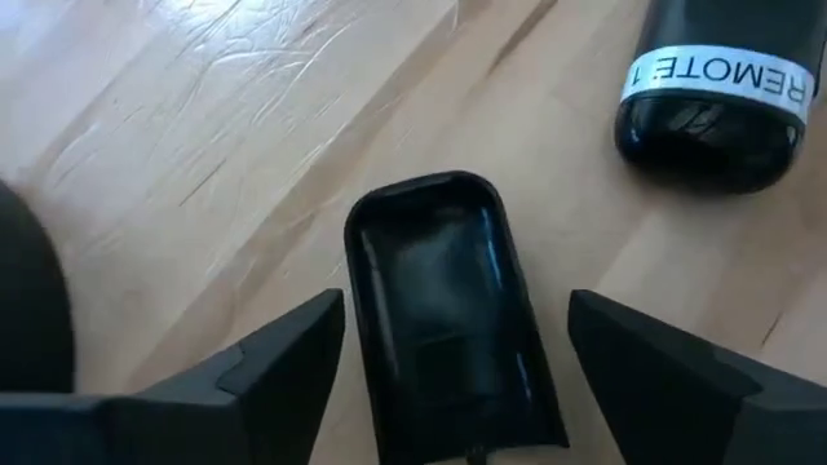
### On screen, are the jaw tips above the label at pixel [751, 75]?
No.

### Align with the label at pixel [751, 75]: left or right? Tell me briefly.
Confirmed: right.

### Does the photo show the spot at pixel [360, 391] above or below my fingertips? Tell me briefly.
In the photo, the spot at pixel [360, 391] is below the fingertips.

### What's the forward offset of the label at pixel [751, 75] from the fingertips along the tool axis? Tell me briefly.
Estimated 0.006 metres.

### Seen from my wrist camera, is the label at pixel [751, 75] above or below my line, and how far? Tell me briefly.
Looks like 0.058 metres up.

